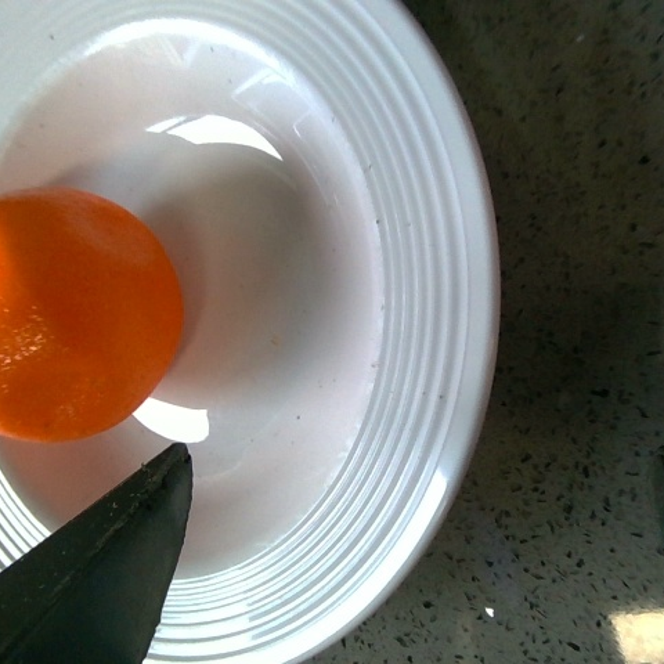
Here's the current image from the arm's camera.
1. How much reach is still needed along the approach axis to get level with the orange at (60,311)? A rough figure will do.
4 cm
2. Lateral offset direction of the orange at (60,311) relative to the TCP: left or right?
Left
